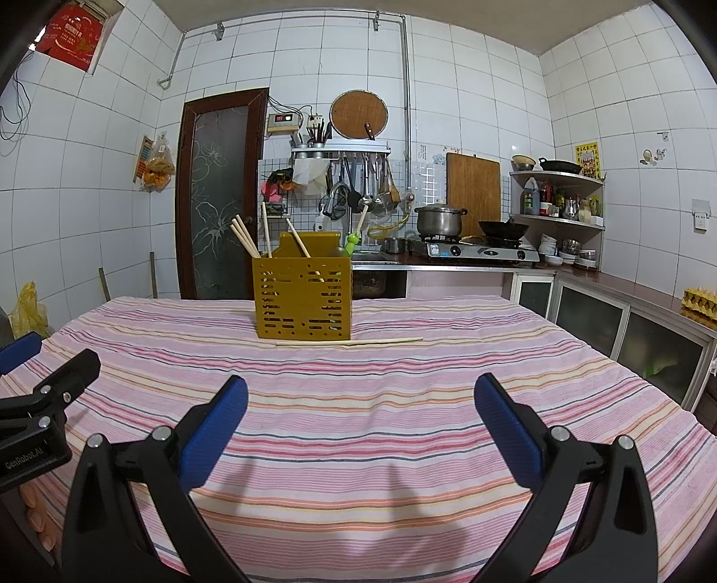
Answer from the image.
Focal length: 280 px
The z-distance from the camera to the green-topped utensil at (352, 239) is 44 centimeters.
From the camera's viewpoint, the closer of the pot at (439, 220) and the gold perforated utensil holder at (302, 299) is the gold perforated utensil holder.
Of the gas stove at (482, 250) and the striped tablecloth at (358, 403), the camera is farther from the gas stove.
